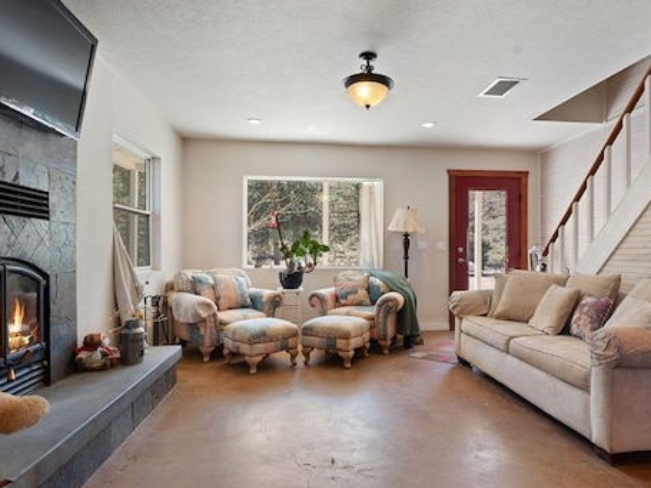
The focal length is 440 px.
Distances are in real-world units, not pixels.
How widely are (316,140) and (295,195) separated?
29.9 inches

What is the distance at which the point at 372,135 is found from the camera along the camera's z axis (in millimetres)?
5311

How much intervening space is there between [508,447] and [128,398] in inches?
82.2

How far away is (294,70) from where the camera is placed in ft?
11.2

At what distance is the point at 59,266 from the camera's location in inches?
106

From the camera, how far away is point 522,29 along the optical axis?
8.97ft

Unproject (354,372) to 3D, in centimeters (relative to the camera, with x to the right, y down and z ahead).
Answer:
(25, 112, 377)

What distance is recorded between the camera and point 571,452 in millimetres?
2203

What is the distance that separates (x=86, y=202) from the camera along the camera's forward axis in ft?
10.1

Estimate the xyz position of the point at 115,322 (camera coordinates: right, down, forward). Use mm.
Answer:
(-1597, 606, 3436)

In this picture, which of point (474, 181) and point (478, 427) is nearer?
point (478, 427)

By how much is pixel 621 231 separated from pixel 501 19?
180 cm

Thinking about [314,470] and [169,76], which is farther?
[169,76]

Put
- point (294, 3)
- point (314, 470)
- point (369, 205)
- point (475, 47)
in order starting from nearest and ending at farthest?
point (314, 470) → point (294, 3) → point (475, 47) → point (369, 205)

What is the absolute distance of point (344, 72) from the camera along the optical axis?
135 inches

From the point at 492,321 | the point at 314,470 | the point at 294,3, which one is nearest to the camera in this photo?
the point at 314,470

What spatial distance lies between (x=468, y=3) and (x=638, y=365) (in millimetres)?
2096

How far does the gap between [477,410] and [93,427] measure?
2236mm

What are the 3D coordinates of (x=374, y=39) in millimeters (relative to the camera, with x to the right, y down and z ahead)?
(321, -1316, 2892)

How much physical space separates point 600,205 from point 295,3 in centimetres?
392

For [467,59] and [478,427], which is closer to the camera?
[478,427]

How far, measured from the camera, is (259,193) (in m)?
5.85

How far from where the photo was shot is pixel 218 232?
5663mm
